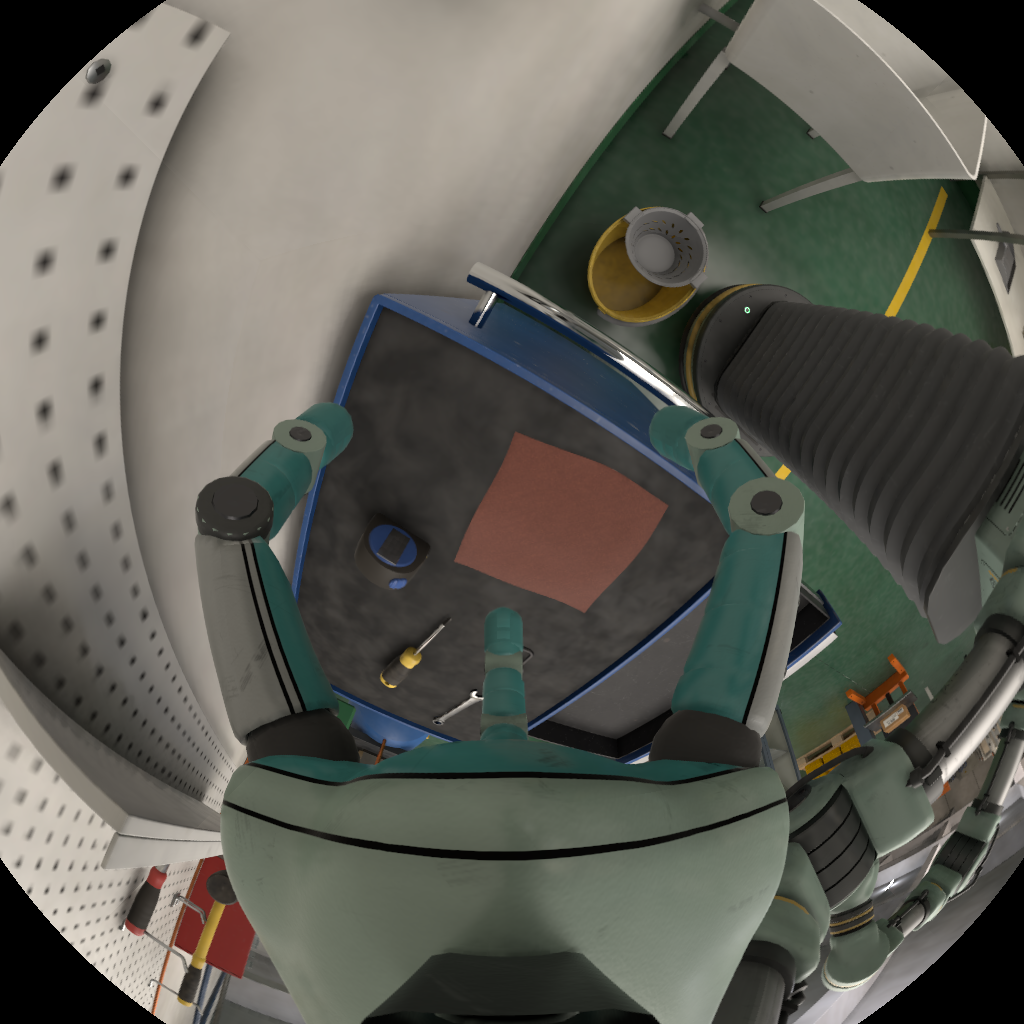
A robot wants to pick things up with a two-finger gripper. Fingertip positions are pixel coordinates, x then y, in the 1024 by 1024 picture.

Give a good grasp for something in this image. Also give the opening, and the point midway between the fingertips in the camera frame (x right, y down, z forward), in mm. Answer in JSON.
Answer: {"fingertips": [[353, 537], [423, 576]], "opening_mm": 86, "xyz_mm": [-130, 48, 374]}

